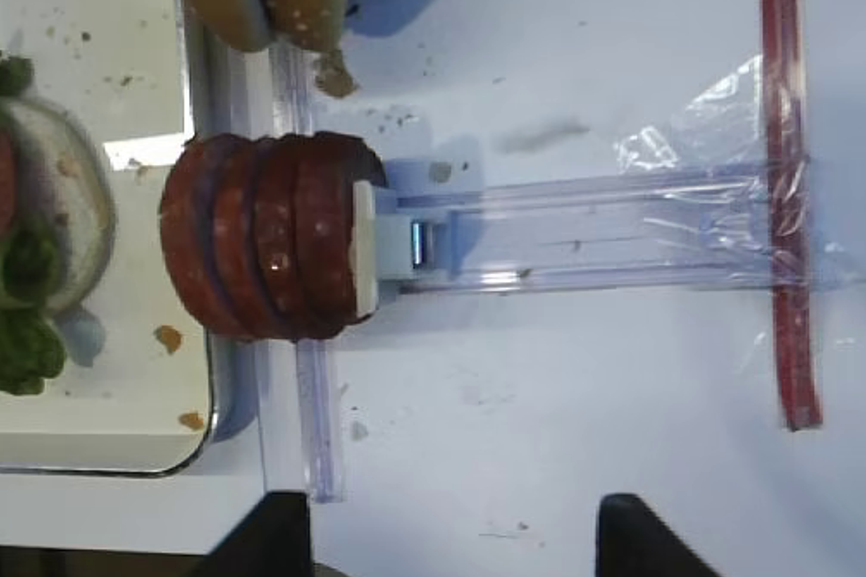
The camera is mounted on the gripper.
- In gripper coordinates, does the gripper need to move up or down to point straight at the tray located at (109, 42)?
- Up
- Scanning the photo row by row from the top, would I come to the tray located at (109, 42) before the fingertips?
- Yes
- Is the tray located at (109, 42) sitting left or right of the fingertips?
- Left
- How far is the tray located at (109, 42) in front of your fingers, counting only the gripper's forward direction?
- 23.4cm
